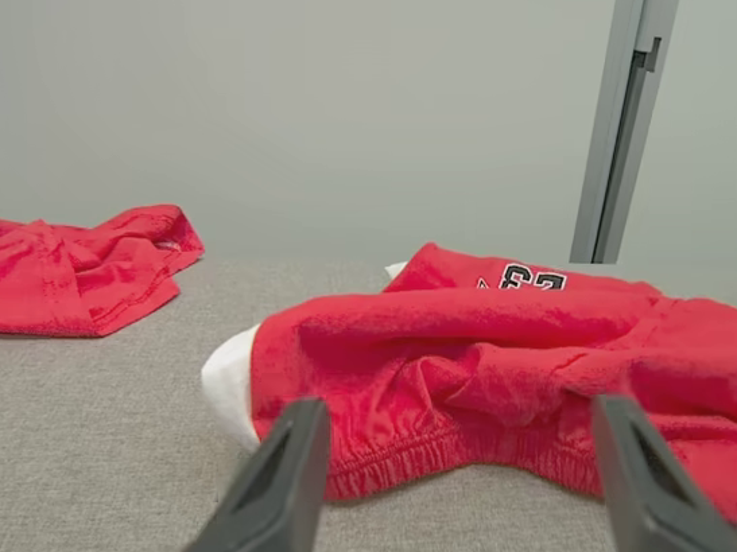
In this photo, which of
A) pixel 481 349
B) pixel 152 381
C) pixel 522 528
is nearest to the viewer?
pixel 522 528

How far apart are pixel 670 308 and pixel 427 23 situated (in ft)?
1.52

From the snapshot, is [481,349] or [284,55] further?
[284,55]

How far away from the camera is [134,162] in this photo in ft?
2.38

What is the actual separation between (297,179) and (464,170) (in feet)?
0.58

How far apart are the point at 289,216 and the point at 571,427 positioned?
21.76 inches

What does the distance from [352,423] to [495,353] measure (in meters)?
0.06

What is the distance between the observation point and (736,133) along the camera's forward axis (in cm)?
71.5

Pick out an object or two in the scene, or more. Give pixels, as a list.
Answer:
- red garment (585,383)

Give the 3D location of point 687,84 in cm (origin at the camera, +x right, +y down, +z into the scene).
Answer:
(34.2, -20.9, 69.5)

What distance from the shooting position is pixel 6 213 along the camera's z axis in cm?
74.4

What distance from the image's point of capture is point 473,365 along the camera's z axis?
250 mm

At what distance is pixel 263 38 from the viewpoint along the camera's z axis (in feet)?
2.20

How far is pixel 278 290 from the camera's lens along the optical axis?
420 millimetres

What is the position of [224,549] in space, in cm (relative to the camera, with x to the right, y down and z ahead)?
(-1.6, 3.1, 7.6)

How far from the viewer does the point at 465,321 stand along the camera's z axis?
25.7 cm

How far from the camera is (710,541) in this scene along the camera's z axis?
6.6 cm

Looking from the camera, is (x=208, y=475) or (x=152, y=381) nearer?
(x=208, y=475)
